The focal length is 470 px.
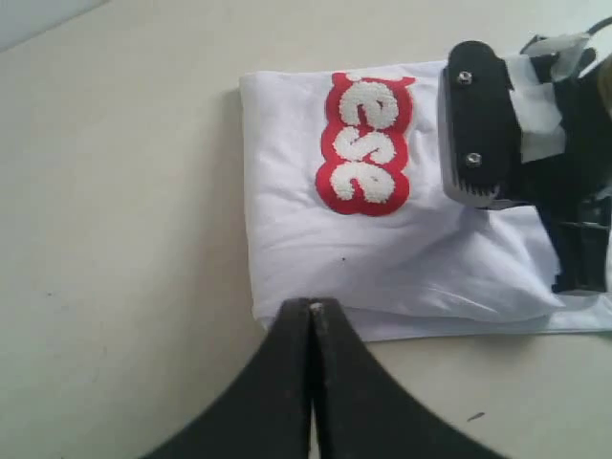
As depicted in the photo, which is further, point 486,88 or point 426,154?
point 426,154

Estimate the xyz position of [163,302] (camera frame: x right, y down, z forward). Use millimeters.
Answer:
(-103, 69, 346)

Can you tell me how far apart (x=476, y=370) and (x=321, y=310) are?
27.5 cm

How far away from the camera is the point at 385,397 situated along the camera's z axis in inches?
2.90

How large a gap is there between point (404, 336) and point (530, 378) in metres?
0.093

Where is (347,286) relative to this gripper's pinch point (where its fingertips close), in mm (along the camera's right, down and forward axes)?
(29, 24, 219)

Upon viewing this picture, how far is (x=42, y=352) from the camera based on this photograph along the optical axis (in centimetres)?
32.9

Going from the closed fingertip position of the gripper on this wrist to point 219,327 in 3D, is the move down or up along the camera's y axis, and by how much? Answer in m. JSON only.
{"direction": "down", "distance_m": 0.054}

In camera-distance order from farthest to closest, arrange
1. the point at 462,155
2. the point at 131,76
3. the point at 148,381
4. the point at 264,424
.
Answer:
the point at 131,76 → the point at 148,381 → the point at 462,155 → the point at 264,424

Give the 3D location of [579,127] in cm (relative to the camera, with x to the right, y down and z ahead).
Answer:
(12.4, -3.6, 21.5)

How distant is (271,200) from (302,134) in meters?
0.065

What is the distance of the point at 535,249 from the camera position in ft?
1.202

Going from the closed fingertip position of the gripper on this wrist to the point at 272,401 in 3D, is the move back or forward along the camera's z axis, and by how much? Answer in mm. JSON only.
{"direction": "back", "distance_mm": 47}

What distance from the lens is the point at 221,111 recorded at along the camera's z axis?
414mm

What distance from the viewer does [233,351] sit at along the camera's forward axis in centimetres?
33.5

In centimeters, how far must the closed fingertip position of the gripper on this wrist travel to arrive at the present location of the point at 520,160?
15.5

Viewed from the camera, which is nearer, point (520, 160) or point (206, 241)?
point (520, 160)

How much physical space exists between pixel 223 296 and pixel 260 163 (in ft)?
0.345

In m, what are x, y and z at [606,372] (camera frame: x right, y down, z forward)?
(0.218, 0.119, 0.343)

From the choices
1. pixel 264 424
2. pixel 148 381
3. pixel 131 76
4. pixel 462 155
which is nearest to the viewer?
pixel 264 424

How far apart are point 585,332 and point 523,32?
0.287 metres

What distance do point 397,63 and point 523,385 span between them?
291mm

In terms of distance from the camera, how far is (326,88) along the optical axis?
39.7cm

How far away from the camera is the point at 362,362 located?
85 millimetres

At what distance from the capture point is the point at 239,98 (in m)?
0.420

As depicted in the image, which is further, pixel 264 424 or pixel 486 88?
pixel 486 88

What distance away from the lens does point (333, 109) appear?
0.386 m
